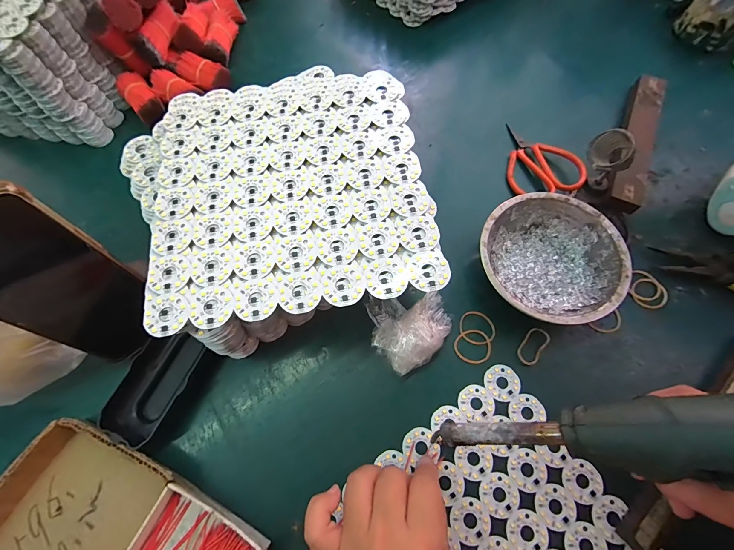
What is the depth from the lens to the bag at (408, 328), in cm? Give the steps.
Edge pixels: (372, 332), (450, 332)
Actual size parallel to the image plane ≈ 7.1 cm
Size in the image = 450 - 372 = 78 px
Focal length ≈ 320 px
Depth = focal length × actual size / size in the image = 320 × 7.1 / 78 = 29.1 cm
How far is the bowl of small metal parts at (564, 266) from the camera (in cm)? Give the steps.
Edge pixels: (480, 258), (631, 258)
Actual size parallel to the image plane ≈ 14.2 cm
Size in the image = 631 - 480 = 151 px
Depth = focal length × actual size / size in the image = 320 × 14.2 / 151 = 30.1 cm
